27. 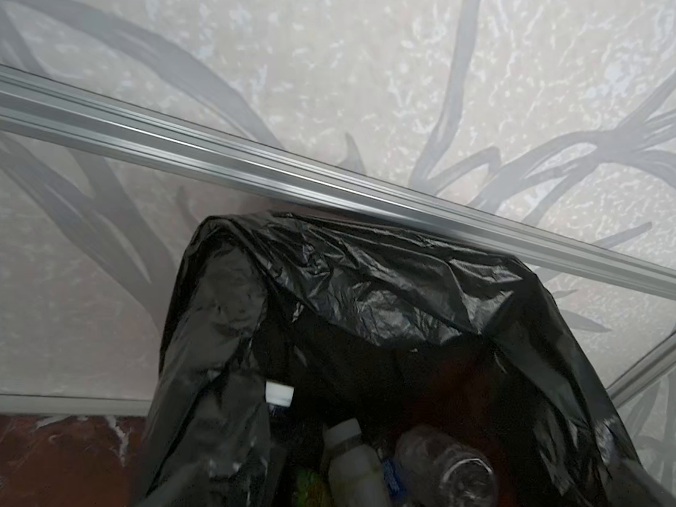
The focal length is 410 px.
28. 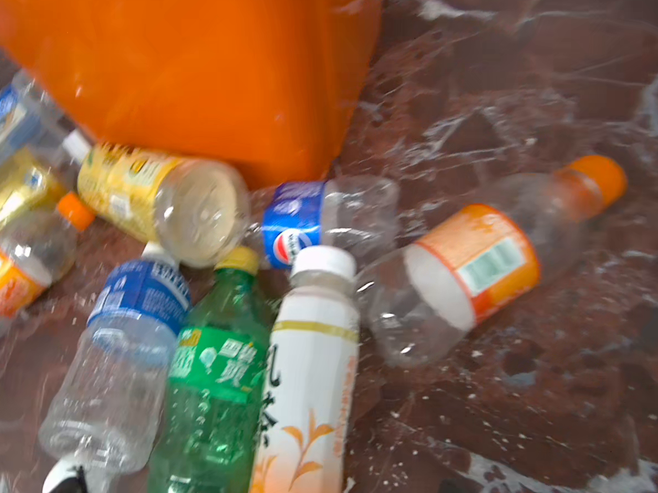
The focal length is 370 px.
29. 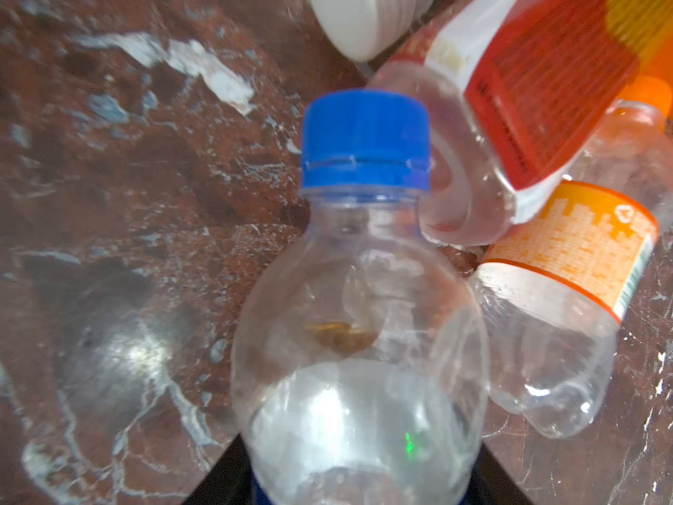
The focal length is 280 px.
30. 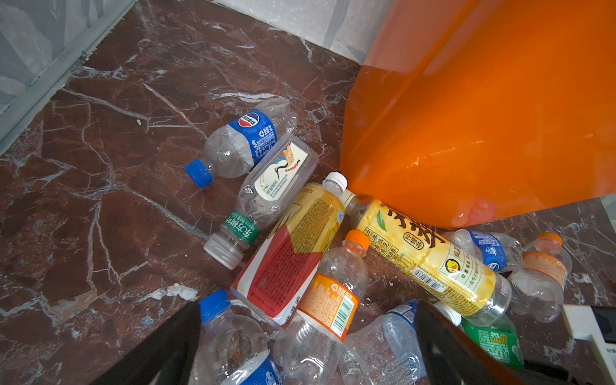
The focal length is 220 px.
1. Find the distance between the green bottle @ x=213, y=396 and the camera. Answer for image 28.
Close to 7.8 inches.
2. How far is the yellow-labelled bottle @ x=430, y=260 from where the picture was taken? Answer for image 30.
I'd estimate 10.3 inches.
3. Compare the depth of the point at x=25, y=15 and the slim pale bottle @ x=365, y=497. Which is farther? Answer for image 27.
The slim pale bottle @ x=365, y=497 is farther.
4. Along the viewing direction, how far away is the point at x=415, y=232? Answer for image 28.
Roughly 11.6 inches.
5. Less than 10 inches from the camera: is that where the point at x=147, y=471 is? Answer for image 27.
Yes
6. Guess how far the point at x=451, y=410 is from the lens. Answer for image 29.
Roughly 2.3 inches from the viewpoint.
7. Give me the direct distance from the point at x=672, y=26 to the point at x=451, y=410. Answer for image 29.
roughly 5.7 inches
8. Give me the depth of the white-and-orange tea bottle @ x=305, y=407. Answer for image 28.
Roughly 7.5 inches from the viewpoint.
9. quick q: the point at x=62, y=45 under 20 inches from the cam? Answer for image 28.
Yes
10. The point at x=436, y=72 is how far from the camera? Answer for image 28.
14.2 inches or so.
